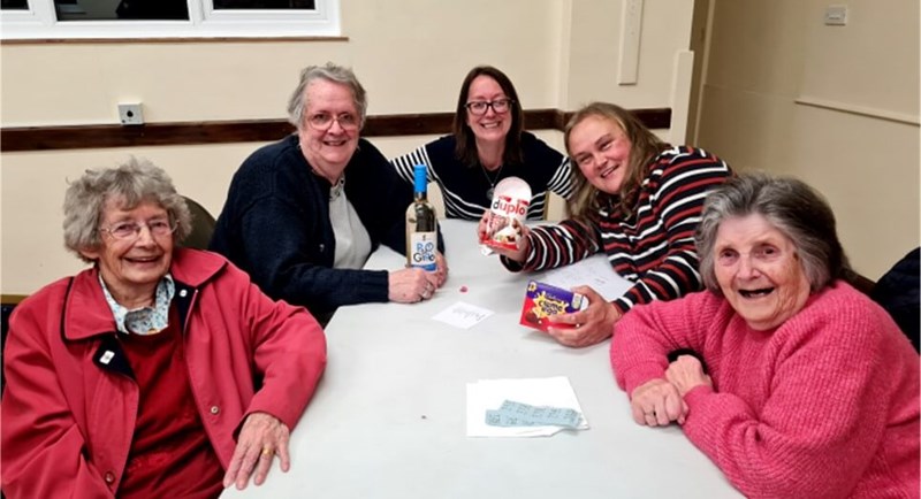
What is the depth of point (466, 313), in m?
1.564
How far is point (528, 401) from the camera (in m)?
1.162
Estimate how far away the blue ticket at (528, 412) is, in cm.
112.2
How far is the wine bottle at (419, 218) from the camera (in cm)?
172.9
